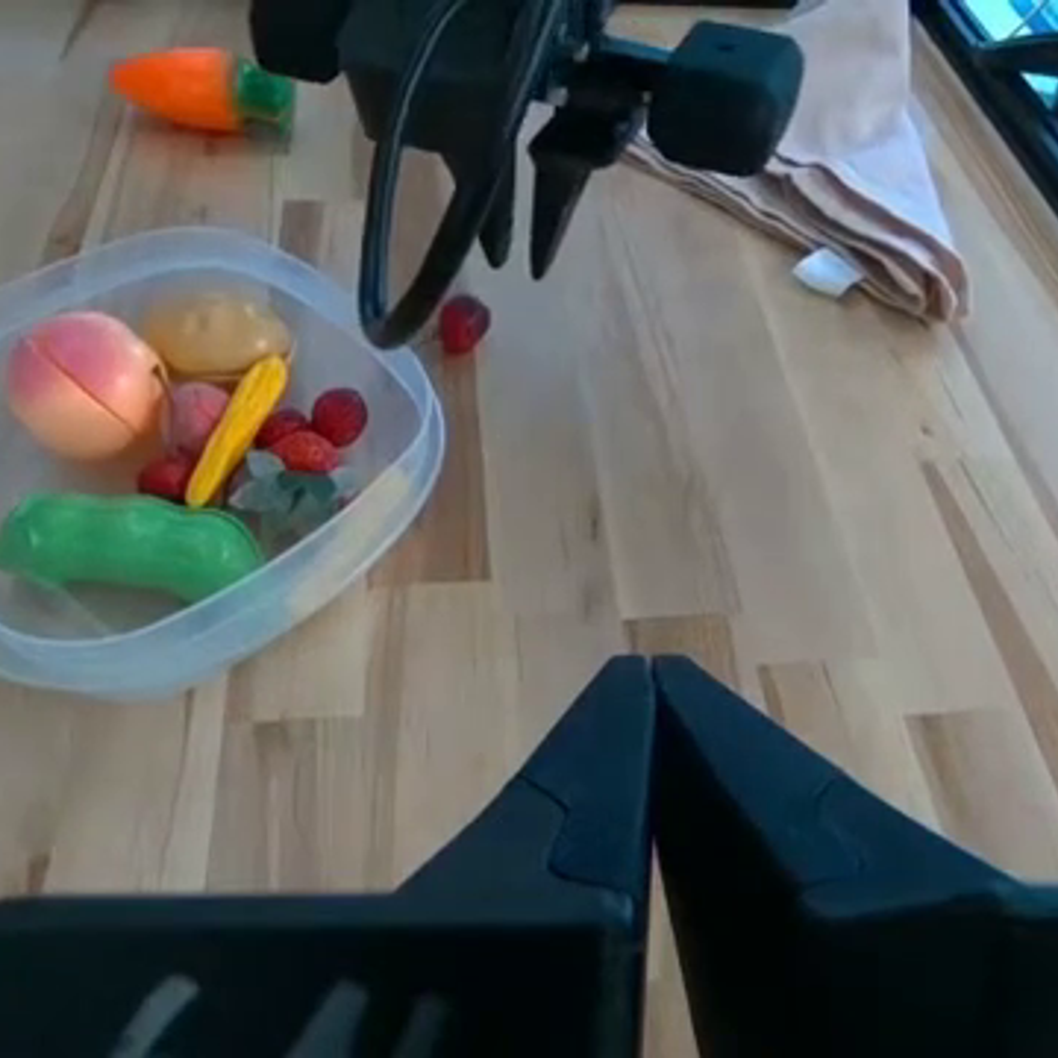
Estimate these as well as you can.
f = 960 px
Input: Planning a pinch grasp on the peach-pink fruit at column 83, row 365: how wide is it? Answer in a sentence.
Output: To grasp the peach-pink fruit at column 83, row 365, the gripper must open about 1.9 in.
Input: Let me know the depth of the peach-pink fruit at column 83, row 365. Answer in a sentence.
Output: The distance between the camera and the peach-pink fruit at column 83, row 365 comes out to 12.4 in.
Input: How far does the peach-pink fruit at column 83, row 365 sit from the beige cloth napkin at column 839, row 195? Answer in a sentence.
Output: Measured point to point, the beige cloth napkin at column 839, row 195 and the peach-pink fruit at column 83, row 365 are 13.6 in apart.
